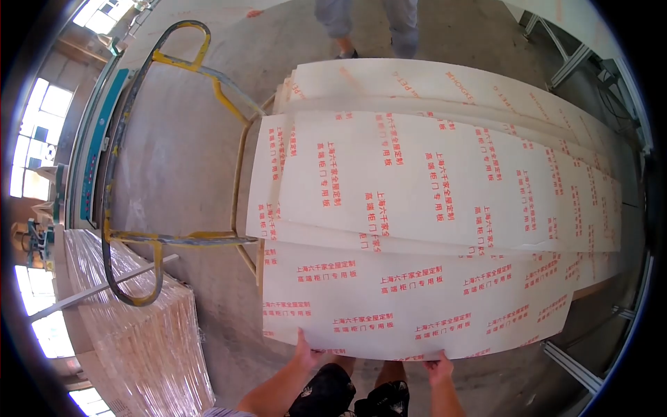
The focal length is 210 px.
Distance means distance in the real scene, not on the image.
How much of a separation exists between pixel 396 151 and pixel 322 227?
28.3 cm

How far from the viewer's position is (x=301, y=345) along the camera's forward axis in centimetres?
51.6

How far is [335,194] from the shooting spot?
1.810 ft

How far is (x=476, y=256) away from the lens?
47.7 cm

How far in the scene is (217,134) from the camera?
118.6 centimetres

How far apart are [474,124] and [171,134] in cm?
186.2

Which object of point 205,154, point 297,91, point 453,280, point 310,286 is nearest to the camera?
point 453,280

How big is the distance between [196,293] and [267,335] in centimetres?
92.5

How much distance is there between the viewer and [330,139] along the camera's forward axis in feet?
1.88

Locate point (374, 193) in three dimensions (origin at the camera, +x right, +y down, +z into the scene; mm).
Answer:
(101, -22, 532)

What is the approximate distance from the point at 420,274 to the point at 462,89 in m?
0.64

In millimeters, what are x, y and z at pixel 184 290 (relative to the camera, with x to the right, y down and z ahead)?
(-995, 587, 1058)

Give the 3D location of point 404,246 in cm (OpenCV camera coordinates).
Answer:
(18.0, 11.5, 52.4)

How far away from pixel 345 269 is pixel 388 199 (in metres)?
0.23

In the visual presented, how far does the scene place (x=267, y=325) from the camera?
2.009ft

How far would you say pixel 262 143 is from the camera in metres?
0.65

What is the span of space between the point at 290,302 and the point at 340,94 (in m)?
0.69

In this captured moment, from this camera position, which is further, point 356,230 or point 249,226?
point 249,226

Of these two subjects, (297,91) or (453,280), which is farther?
(297,91)

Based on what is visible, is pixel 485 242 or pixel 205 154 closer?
pixel 485 242

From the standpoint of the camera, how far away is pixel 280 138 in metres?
0.63

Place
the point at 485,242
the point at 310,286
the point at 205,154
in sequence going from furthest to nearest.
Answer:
1. the point at 205,154
2. the point at 310,286
3. the point at 485,242

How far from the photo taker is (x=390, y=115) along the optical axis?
21.47 inches
